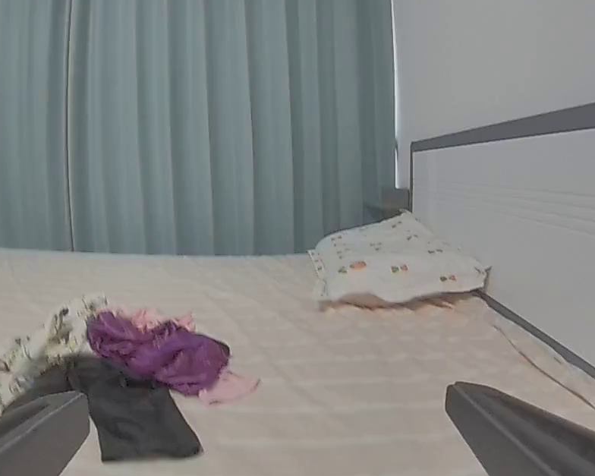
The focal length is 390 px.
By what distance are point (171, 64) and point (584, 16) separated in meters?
1.751

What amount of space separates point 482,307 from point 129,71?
185.3 centimetres

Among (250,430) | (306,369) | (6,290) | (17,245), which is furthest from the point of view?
(17,245)

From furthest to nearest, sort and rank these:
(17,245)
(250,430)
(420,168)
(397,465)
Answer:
(17,245) > (420,168) > (250,430) > (397,465)

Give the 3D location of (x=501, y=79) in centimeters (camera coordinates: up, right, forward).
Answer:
(37.2, 50.3, 85.9)

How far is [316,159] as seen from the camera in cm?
191.5

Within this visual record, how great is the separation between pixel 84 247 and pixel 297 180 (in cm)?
119.5

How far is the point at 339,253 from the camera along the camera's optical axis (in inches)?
50.28

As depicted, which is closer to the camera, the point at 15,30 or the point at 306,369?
the point at 306,369

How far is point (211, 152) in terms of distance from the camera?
73.82 inches

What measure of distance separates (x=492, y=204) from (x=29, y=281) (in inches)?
55.92

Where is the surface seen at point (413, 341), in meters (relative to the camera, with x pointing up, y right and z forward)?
(-0.214, 0.242, 0.799)

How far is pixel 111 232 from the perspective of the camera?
6.313 feet

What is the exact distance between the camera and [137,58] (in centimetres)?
176.3

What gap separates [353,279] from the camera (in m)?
1.020

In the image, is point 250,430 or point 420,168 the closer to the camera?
point 250,430

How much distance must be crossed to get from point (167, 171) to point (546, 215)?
165.8cm

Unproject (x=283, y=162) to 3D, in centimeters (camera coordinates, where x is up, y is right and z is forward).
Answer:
(36.6, -6.6, 190.4)

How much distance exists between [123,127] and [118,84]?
0.752ft

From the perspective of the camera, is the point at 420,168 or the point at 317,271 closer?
the point at 317,271

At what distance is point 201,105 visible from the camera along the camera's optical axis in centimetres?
182.6

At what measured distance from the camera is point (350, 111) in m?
1.881

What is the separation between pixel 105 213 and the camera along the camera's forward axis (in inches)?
74.99
